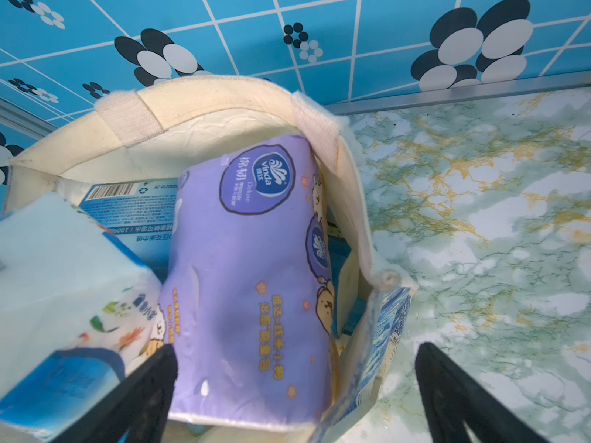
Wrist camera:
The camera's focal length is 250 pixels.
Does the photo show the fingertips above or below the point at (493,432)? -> above
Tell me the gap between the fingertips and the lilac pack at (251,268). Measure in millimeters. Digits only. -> 40
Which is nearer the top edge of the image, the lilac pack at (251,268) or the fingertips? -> the lilac pack at (251,268)
